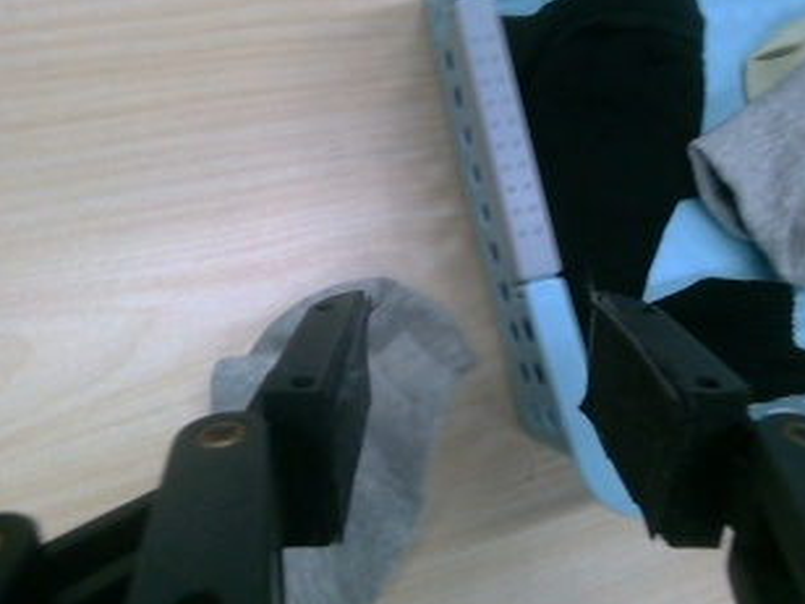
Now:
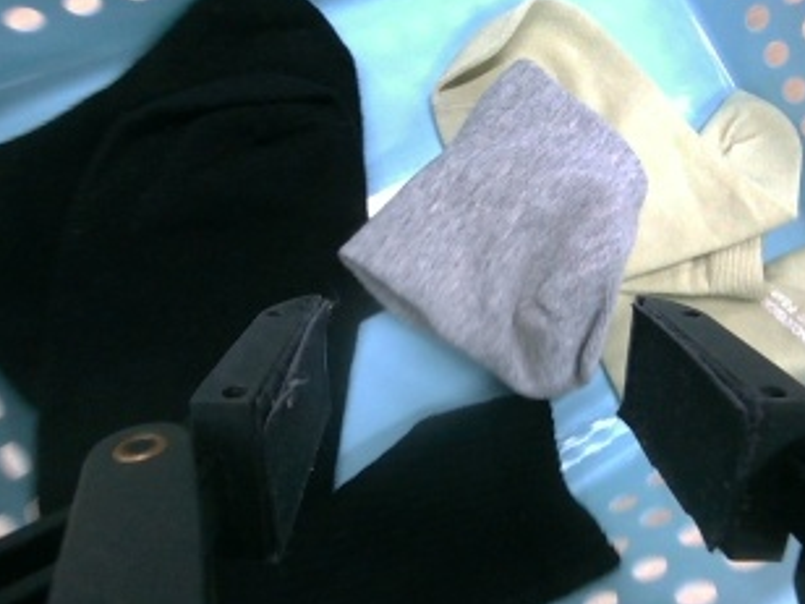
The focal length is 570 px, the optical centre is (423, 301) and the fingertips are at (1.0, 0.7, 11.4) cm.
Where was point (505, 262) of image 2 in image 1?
[802, 177]
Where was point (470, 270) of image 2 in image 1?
[772, 178]
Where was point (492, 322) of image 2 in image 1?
[781, 216]
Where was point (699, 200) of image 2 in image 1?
out of view
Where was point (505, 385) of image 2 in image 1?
[771, 266]
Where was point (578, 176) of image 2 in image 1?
out of view
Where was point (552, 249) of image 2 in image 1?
out of view
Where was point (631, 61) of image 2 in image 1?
out of view
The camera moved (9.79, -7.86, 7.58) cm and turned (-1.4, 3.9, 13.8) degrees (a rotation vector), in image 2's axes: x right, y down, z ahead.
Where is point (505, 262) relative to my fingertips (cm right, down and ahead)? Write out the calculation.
Same point in image 1: (802, 177)
Lens distortion: small
With the camera's turn undone = (802, 177) rotated by (1.4, -3.9, -13.8) degrees = (711, 88)
Shift in x = 711 − 505 = 206 px
Pixels from centre = 711 − 423 = 288 px
Depth = (focal length × move right − pixels from centre × move ahead) / shift = (570 × 9.79 − 288 × 7.58) / 206 = (5580.3 − 2183.04) / 206 = 3397.26 / 206 = 16.5 cm
Right of the camera = (x − centre x) × depth / focal length = (505 − 423) × 16.5 / 570 = 2.4 cm
Down from the camera = (y − centre y) × depth / focal length = (262 − 301) × 16.5 / 570 = -1.1 cm
Offset = (right, down, depth) − fingertips = (2.4, -1.1, 16.5) − (1.0, 0.7, 11.4) = (1.4, -1.8, 5.1) cm
Is that point where the fingertips would close? no
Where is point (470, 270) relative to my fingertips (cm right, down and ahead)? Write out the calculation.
Same point in image 1: (772, 178)
Lens distortion: small
With the camera's turn undone = (772, 178) rotated by (1.4, -3.9, -13.8) degrees = (684, 95)
Shift in x = 684 − 470 = 214 px
Pixels from centre = 684 − 423 = 261 px
Depth = (focal length × move right − pixels from centre × move ahead) / shift = (570 × 9.79 − 261 × 7.58) / 214 = (5580.3 − 1978.38) / 214 = 3601.92 / 214 = 16.8 cm
Right of the camera = (x − centre x) × depth / focal length = (470 − 423) × 16.8 / 570 = 1.4 cm
Down from the camera = (y − centre y) × depth / focal length = (270 − 301) × 16.8 / 570 = -0.9 cm
Offset = (right, down, depth) − fingertips = (1.4, -0.9, 16.8) − (1.0, 0.7, 11.4) = (0.4, -1.6, 5.4) cm
Is that point where the fingertips would close? no
